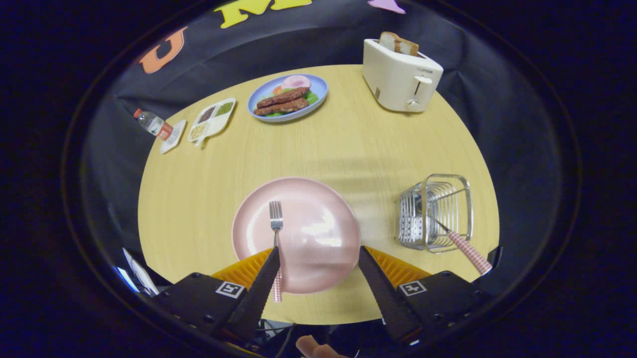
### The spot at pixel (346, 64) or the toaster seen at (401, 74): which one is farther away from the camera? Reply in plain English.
The spot at pixel (346, 64).

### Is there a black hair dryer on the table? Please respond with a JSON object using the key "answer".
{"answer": "no"}

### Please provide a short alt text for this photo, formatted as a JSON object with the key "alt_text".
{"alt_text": "A wide-angle view from a gripper over a light wooden table set with plates, food, a kitchen appliance and a wire basket."}

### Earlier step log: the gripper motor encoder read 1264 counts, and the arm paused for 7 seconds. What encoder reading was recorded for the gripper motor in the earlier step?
1264 counts

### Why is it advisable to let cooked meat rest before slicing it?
Resting allows the meat to retain more of its juices when it is sliced.

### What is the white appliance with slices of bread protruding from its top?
A toaster

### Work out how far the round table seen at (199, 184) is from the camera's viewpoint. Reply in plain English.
Close to 11.3 inches.

